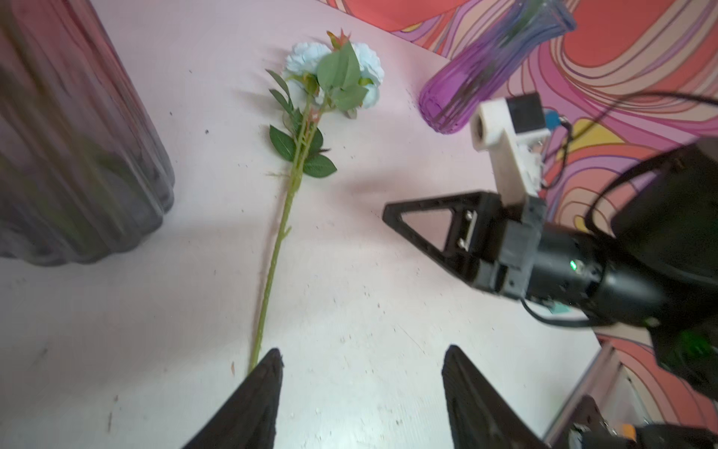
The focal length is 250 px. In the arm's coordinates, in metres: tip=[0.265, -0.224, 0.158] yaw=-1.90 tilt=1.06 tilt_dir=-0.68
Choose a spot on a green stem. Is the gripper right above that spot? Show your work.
Green stem: pixel (307, 131)
Spot straight below the gripper: (263, 367)
Error right in the picture ≈ 0.005 m
Error up in the picture ≈ 0.226 m
Picture right, in the arm's axes = (cos(yaw), sin(yaw)) = (cos(-1.90), sin(-1.90)) = (-0.323, -0.946)
Picture up, in the arm's axes = (-sin(yaw), cos(yaw)) = (0.946, -0.323)
Move = error right * picture right + error up * picture up = 0.005 * (-0.323, -0.946) + 0.226 * (0.946, -0.323) = (0.212, -0.078) m
Target = tip + move = (0.265, -0.224) + (0.212, -0.078) = (0.477, -0.302) m
Distance to move = sqrt(0.212^2 + (-0.078)^2) = 0.226 m
Lined up (within 0.02 m)? 0.226 >= 0.02, so no
